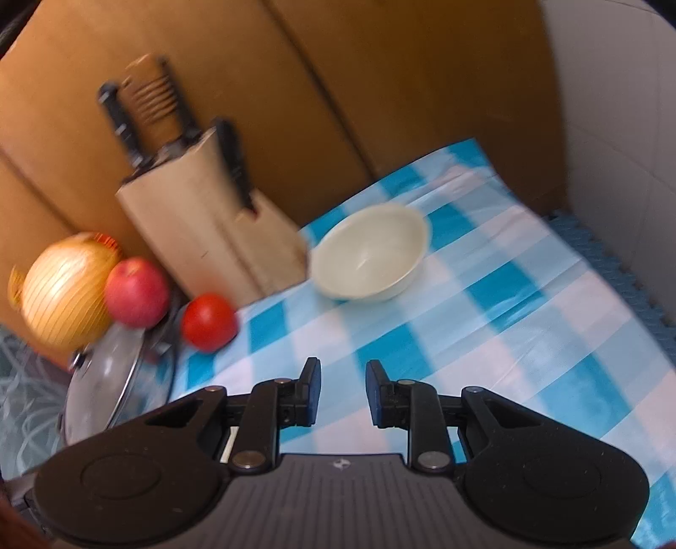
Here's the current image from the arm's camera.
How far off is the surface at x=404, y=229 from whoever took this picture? It's roughly 29.2 cm from the lens.
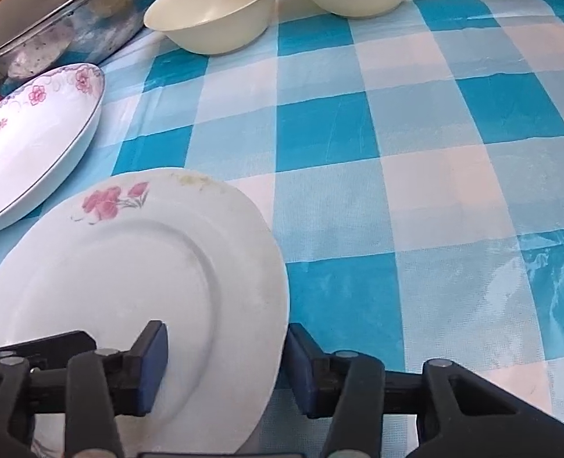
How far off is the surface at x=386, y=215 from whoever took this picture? It's roughly 19.4 cm from the lens.
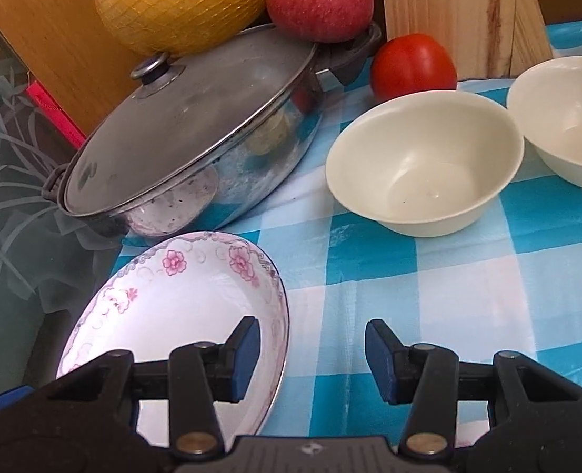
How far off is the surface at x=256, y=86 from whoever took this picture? It's roughly 24.7 cm from the lens.
